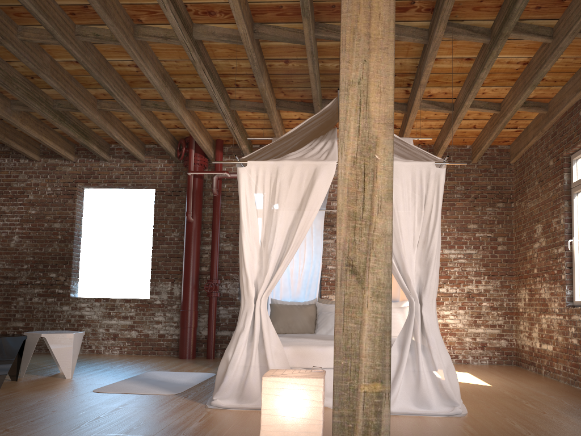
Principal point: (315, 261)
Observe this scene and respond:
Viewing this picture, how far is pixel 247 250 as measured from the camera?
4.27 m

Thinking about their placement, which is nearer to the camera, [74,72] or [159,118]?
[74,72]

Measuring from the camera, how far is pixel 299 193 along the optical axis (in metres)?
4.35

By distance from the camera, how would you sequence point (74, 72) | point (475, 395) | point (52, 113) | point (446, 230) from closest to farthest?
point (475, 395), point (74, 72), point (52, 113), point (446, 230)

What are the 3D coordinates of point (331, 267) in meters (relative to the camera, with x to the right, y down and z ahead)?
(0.25, 0.10, 7.77)

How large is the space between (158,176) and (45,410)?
490cm

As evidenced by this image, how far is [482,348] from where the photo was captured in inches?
297

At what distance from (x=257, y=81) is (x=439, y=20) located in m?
2.02

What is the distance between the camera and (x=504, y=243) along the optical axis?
7650 millimetres

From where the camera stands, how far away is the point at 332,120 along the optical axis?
4.87 m

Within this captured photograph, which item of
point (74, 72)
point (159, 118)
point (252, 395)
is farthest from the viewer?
point (159, 118)

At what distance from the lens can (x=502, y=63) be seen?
17.8ft

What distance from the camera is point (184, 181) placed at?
8022 millimetres

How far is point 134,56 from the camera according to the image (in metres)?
4.95

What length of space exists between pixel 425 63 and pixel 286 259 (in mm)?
2454

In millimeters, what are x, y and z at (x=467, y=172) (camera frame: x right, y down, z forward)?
(2353, -1382, 7777)

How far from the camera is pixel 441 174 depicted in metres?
4.24

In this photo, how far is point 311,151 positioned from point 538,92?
3.29m

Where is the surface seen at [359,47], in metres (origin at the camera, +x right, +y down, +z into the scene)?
(0.23, -1.13, 2.64)

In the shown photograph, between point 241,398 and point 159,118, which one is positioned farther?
point 159,118

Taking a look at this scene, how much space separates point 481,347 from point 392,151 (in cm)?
570

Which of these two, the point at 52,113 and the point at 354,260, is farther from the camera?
the point at 52,113

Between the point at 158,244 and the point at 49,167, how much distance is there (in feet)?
7.37
